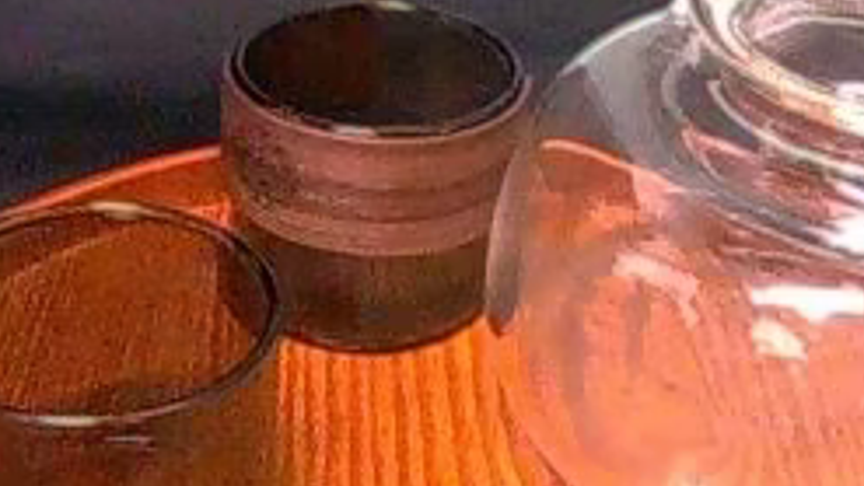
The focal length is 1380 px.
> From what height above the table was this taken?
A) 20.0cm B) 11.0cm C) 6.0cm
A
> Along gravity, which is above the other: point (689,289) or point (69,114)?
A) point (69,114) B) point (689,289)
B
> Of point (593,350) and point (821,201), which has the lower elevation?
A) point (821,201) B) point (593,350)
B
